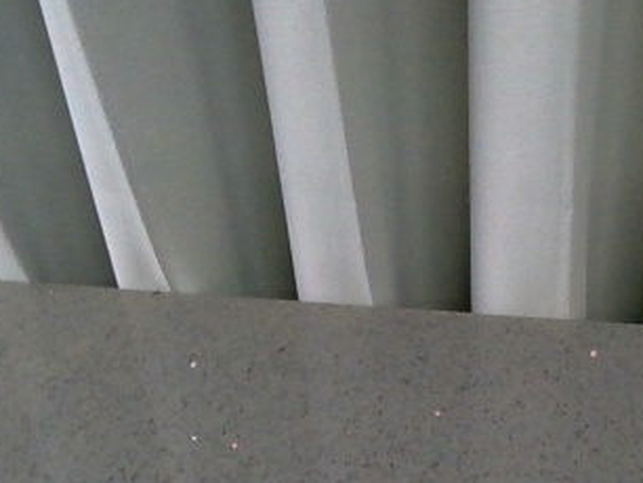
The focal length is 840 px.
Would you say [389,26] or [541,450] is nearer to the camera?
[541,450]

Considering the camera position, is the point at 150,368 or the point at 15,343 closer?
the point at 150,368

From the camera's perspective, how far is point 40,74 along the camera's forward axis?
0.609 metres

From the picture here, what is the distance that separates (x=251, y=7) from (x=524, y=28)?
178 mm

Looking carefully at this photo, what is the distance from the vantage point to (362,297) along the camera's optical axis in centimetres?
59.8

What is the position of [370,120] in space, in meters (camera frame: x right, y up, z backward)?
(0.032, 0.074, -0.533)

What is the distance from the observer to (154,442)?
1.603 feet

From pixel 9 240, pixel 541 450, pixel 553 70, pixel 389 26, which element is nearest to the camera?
pixel 541 450

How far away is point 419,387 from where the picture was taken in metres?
0.512

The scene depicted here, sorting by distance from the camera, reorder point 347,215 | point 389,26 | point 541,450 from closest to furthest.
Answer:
point 541,450, point 389,26, point 347,215

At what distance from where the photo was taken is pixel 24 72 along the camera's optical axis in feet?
1.996

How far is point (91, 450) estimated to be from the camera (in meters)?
0.489

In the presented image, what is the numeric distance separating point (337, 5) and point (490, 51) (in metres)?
0.089

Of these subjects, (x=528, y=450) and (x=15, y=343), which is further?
(x=15, y=343)

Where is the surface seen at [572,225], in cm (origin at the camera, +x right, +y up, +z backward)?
(16.0, 1.1, -52.5)

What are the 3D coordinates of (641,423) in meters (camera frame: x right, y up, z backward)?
(0.185, -0.104, -0.458)

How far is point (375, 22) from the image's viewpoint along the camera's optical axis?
509 mm

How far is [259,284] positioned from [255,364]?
11.7 cm

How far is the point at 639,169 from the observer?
52.5 centimetres

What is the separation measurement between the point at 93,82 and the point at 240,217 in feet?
0.466

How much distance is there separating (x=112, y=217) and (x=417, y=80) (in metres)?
0.233

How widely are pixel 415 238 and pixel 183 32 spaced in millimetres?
198

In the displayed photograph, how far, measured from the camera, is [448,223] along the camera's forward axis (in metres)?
0.589
